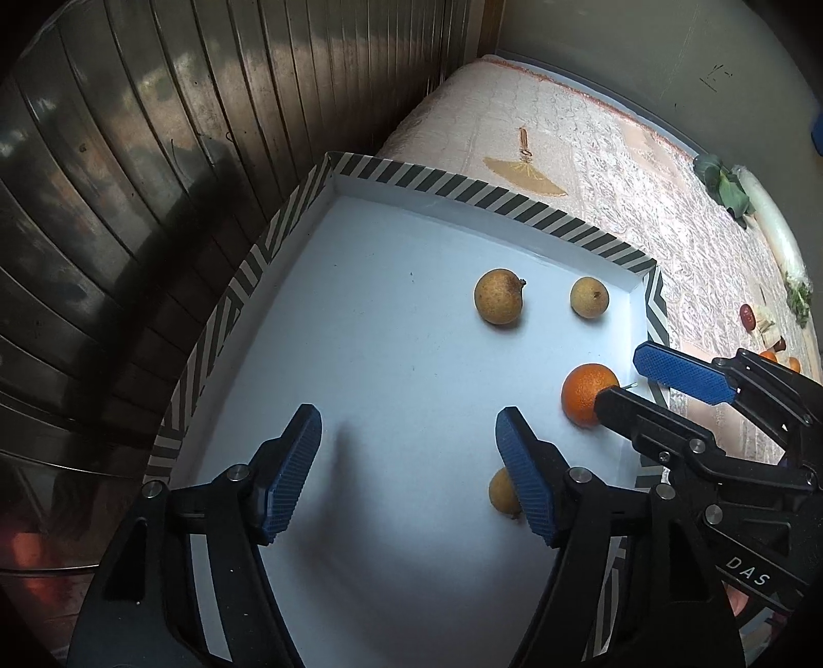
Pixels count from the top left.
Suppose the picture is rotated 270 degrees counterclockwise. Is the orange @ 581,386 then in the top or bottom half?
bottom

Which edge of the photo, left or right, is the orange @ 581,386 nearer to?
right

